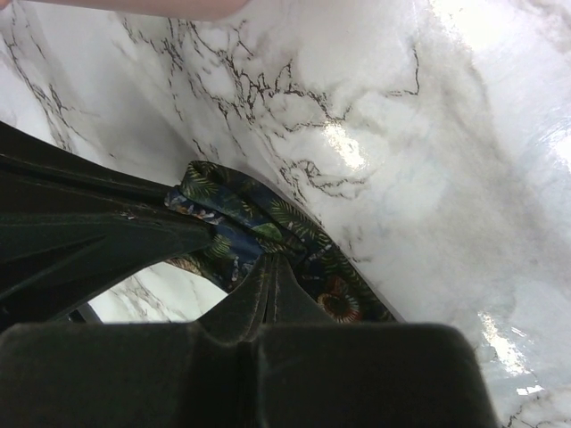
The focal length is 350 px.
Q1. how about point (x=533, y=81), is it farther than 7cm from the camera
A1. yes

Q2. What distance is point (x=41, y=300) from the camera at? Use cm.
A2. around 12.3cm

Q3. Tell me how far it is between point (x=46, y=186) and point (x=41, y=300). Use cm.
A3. around 4.7cm

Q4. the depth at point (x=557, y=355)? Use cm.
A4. around 12.1cm

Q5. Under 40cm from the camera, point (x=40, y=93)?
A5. yes

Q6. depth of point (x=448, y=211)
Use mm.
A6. around 122mm

